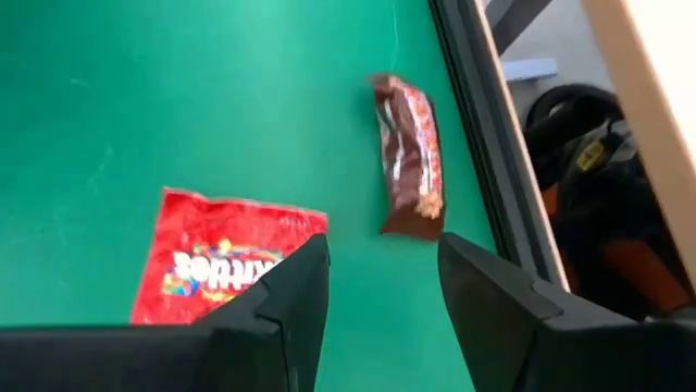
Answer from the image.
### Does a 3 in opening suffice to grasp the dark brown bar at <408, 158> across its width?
yes

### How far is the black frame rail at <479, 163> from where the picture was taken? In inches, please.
roughly 7.9 in

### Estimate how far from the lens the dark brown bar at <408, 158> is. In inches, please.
roughly 6.8 in

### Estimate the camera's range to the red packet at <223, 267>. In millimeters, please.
roughly 172 mm

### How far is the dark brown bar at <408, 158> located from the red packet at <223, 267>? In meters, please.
roughly 0.105 m

